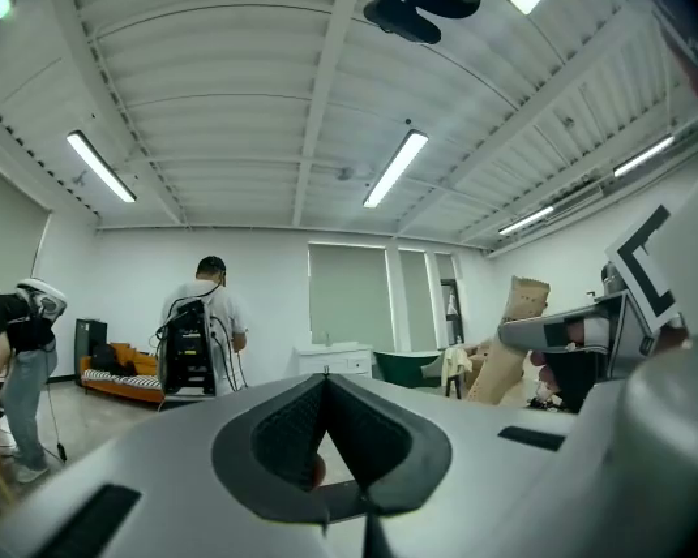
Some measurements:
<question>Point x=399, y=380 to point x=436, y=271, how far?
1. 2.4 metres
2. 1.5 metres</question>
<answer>1</answer>
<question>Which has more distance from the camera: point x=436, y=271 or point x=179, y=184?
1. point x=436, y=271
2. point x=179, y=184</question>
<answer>1</answer>
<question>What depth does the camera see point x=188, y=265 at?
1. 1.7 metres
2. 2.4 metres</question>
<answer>2</answer>
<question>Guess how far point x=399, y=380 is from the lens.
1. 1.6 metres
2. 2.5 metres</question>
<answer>2</answer>
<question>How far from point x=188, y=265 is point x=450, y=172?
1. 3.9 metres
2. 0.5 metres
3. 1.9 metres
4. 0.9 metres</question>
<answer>1</answer>
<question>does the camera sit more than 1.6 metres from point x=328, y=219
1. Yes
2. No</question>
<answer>1</answer>
